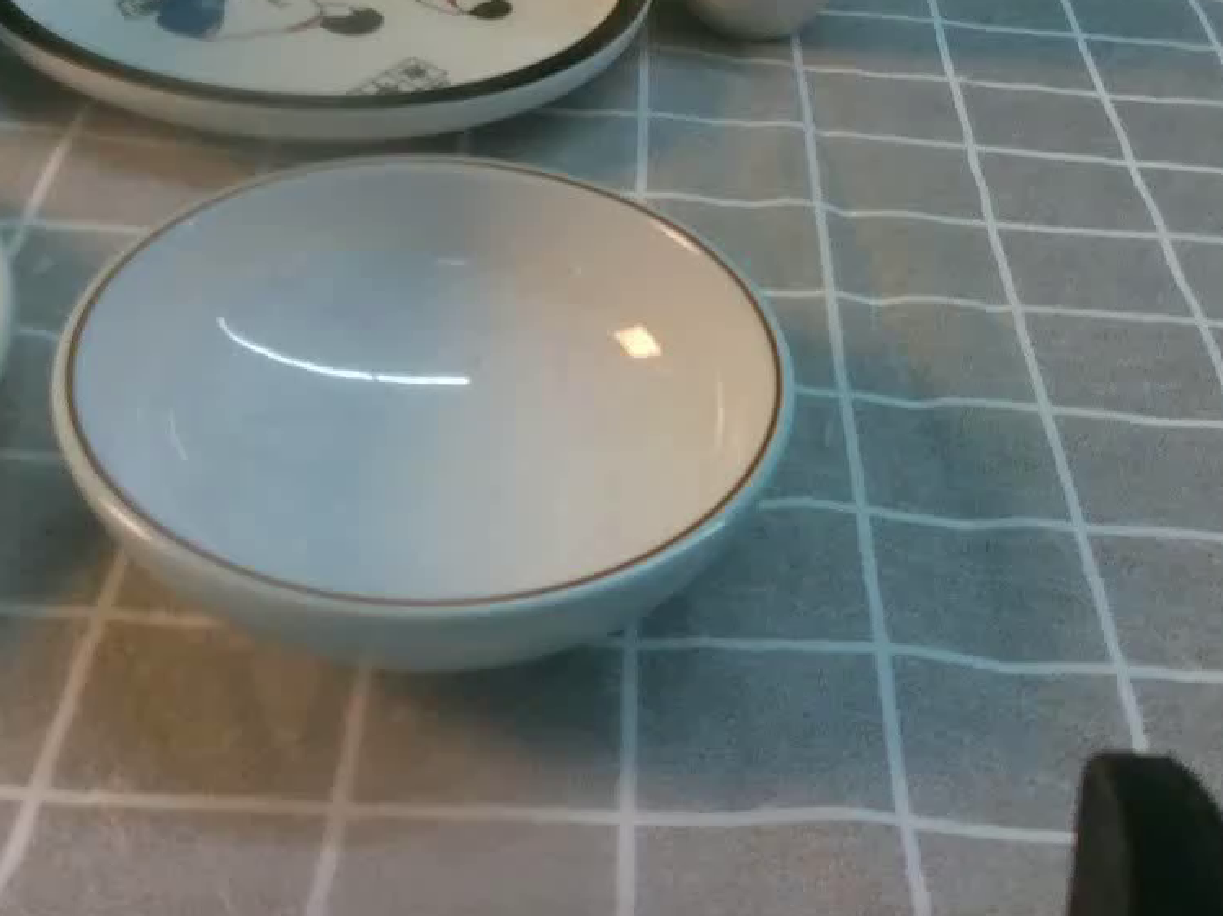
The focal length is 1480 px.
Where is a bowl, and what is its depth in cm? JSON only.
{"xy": [423, 400], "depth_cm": 31.5}
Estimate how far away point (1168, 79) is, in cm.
49.1
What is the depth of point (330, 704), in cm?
27.0
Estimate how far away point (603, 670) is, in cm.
28.3
